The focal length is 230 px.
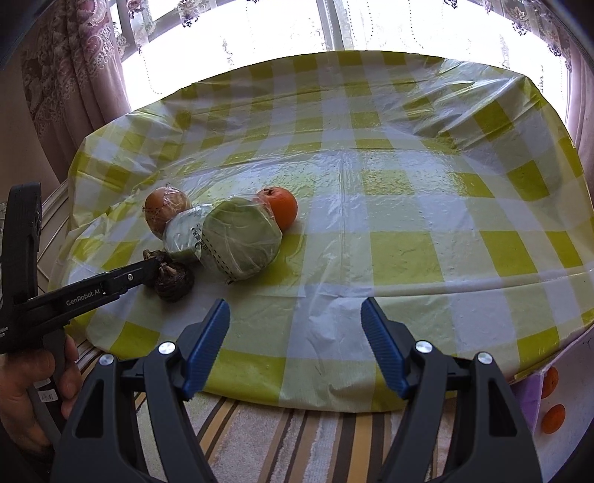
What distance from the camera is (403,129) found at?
34.5 centimetres

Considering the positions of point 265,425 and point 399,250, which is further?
point 399,250

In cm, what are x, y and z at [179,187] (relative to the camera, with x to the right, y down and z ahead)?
(-20.1, -9.9, 34.8)

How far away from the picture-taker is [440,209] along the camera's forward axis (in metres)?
0.197

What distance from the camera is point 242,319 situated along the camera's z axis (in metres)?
0.160

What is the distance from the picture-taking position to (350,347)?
0.428 feet

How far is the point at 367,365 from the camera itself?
0.120 metres

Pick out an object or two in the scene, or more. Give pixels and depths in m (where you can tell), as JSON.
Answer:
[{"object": "striped rug", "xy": [289, 438], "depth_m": 0.096}, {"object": "dark fruits", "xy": [174, 280], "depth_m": 0.173}, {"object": "white box", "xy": [568, 408]}]

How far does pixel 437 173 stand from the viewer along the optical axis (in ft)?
0.787

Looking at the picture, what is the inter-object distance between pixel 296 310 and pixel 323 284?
29 millimetres

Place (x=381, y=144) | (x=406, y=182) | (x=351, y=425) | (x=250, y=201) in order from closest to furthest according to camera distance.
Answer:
(x=351, y=425), (x=250, y=201), (x=406, y=182), (x=381, y=144)

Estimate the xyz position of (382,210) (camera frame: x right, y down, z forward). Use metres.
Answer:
(0.085, -0.033, 0.211)

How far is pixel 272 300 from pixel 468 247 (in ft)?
0.571

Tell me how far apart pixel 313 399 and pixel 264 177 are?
266 mm

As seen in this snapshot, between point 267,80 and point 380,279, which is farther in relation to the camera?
point 267,80

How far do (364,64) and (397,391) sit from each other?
61.1cm

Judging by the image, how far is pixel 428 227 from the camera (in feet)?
0.605

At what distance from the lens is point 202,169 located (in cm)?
37.8
